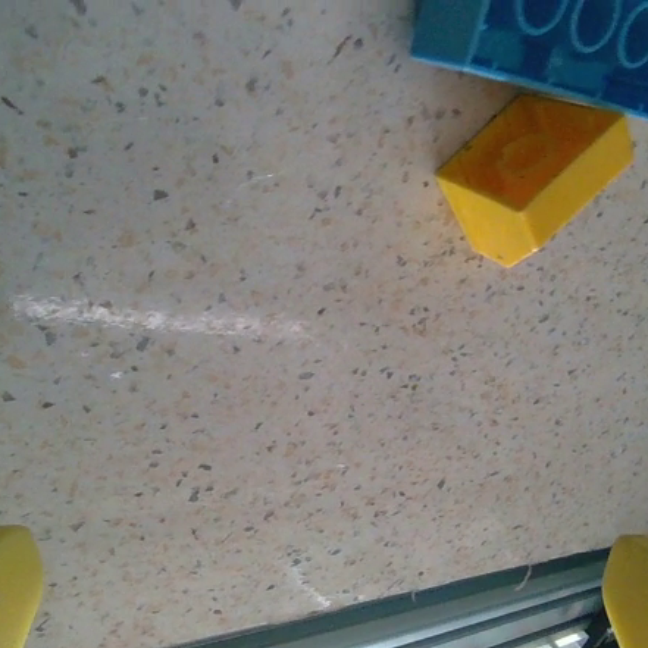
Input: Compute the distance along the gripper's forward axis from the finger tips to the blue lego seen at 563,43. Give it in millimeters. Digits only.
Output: 70
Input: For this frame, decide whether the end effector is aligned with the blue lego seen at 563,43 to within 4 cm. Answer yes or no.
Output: no
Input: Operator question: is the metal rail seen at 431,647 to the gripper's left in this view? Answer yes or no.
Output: no
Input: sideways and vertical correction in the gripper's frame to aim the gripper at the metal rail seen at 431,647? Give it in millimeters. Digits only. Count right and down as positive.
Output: (58, 198)
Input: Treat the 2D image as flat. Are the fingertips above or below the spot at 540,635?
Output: above
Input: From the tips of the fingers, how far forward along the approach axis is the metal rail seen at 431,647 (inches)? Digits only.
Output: 5
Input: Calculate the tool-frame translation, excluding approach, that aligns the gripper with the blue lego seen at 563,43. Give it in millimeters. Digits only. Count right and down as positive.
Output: (50, -77)
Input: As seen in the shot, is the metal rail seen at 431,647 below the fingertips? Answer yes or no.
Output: yes
